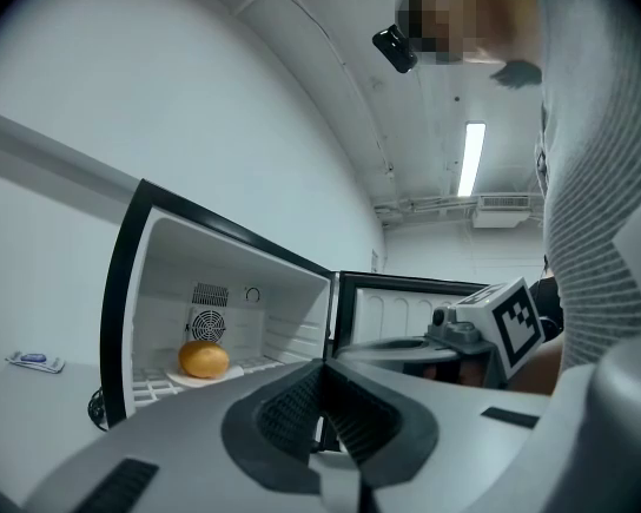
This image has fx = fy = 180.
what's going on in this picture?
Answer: a gripper is in front of an open mini fridge with a round orange-brown item on a white plate inside, while a person stands on the right with another gripper device.
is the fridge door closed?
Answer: no, it's wide open.
What's the additional depth of pixel [442, 157] compared with pixel [246, 284]? Round it.
Answer: 1.5 m more distance.
